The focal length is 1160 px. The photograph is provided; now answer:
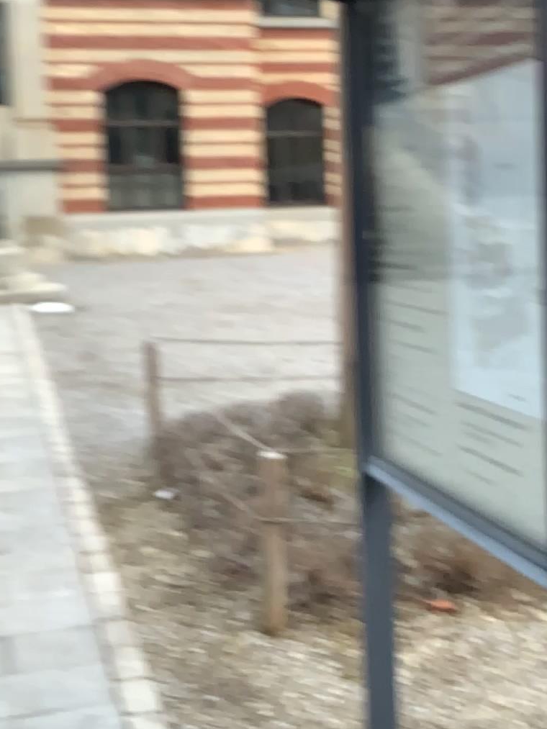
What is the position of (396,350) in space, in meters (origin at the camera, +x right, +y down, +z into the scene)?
(0.27, -0.03, 2.57)

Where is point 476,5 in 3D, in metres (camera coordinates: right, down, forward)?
(0.37, -0.65, 2.07)

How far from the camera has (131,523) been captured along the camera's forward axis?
196 inches

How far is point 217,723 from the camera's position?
330 cm

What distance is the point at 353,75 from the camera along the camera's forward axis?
262 cm

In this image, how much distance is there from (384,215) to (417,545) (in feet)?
7.47

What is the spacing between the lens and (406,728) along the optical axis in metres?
3.24

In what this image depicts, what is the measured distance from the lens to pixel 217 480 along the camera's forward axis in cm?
496

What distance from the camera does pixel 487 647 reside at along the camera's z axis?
3713 mm

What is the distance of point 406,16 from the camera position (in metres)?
2.36

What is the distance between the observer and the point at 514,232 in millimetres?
1965

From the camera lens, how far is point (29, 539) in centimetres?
477

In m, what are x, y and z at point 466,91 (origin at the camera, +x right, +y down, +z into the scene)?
(0.36, -0.51, 2.12)
